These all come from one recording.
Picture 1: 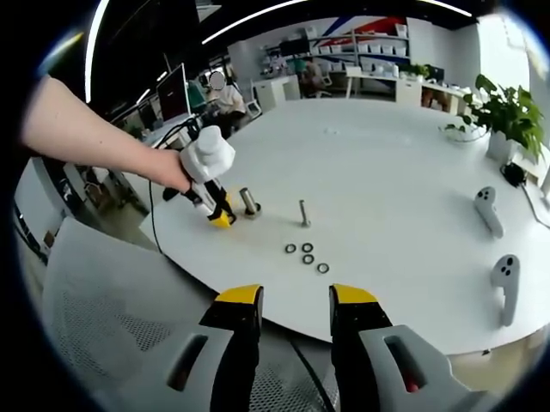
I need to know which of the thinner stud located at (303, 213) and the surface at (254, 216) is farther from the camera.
The surface at (254, 216)
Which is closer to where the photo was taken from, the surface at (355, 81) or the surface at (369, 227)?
The surface at (369, 227)
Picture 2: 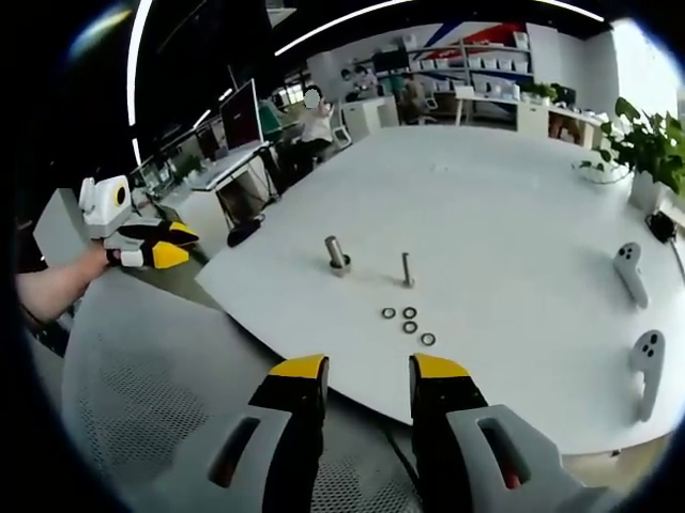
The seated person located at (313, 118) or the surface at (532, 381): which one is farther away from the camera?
The seated person located at (313, 118)
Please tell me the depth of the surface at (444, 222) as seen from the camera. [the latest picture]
16.0 inches
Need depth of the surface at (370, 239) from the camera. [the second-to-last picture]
11.1 inches
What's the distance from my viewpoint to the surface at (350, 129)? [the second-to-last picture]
23.7 inches
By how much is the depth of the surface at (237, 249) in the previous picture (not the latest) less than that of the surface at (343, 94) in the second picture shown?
146.6 inches
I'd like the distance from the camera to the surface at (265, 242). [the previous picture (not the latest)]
12.6 inches
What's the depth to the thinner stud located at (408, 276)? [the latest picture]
12.1 inches
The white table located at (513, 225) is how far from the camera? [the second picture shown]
13.9 inches
